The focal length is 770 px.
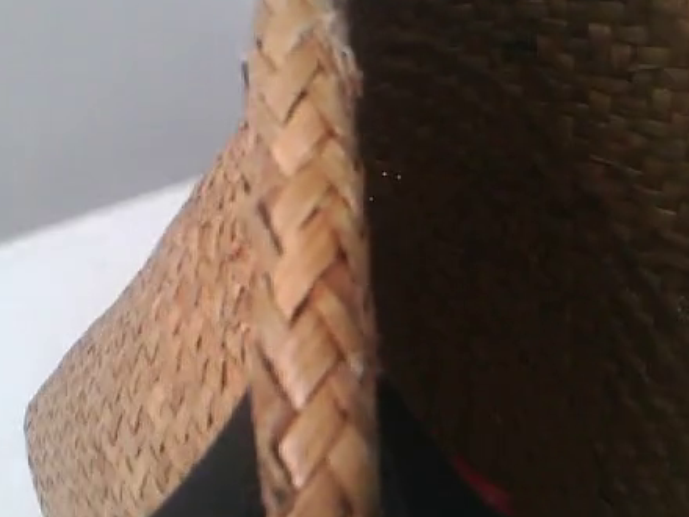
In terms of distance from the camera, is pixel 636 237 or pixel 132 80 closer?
pixel 636 237

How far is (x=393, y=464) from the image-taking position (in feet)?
0.292

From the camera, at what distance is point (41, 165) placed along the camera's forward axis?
2.182 feet

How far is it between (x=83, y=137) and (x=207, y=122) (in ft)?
0.405

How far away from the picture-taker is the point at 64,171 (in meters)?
0.682

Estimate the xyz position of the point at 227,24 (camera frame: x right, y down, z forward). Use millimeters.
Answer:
(-107, -215, 696)

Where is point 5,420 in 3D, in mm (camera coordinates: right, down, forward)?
(-242, 115, 549)

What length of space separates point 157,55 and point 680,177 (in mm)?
569

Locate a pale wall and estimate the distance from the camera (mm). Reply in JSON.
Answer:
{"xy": [80, 57], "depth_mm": 629}

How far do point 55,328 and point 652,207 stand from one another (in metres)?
0.547

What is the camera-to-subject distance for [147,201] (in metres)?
0.763

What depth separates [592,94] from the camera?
0.606 ft

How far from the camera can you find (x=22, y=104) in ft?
2.044

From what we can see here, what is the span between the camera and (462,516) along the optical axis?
0.260 feet

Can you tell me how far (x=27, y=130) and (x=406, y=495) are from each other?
634mm

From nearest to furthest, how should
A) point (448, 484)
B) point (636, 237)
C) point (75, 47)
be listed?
point (448, 484), point (636, 237), point (75, 47)

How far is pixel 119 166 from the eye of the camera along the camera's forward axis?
71.3cm

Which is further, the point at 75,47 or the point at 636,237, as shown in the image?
the point at 75,47
